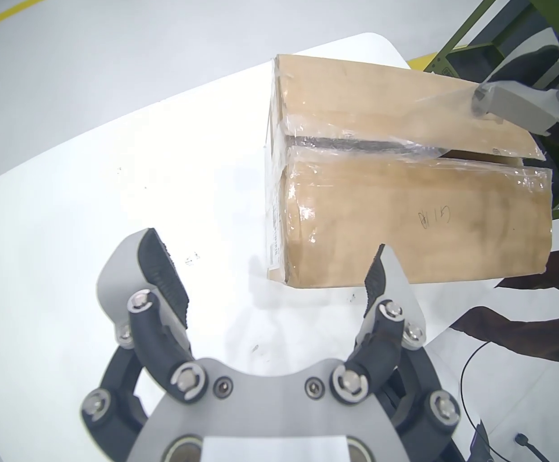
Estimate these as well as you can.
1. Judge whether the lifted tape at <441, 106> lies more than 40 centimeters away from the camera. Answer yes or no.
No.
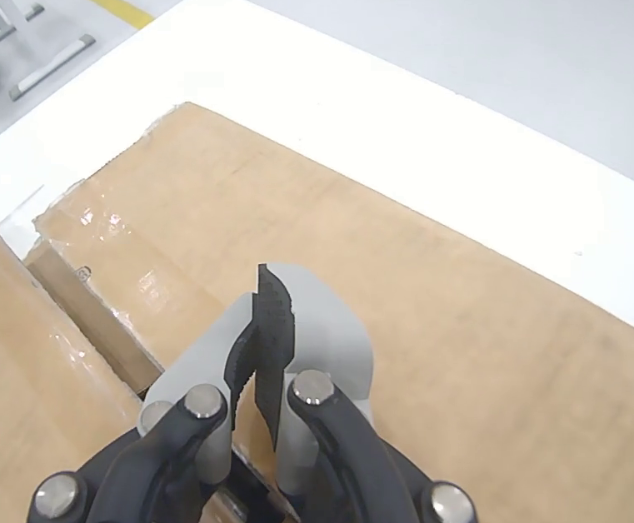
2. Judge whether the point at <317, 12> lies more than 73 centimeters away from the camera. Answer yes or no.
Yes.
